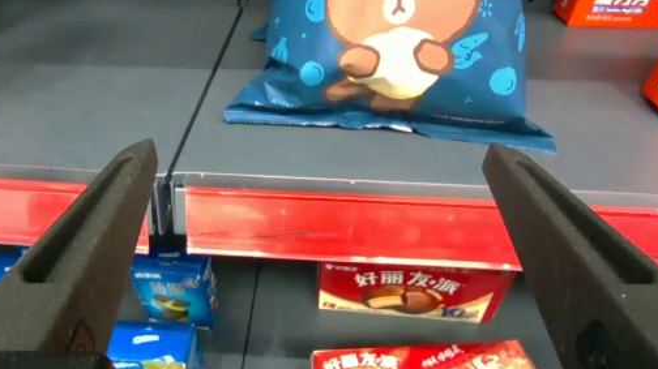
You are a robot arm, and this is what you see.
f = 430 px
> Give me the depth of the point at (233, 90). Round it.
about 32 centimeters
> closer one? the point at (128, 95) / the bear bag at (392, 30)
the bear bag at (392, 30)
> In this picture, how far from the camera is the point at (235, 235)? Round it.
about 25 centimeters
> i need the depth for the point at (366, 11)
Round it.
about 25 centimeters
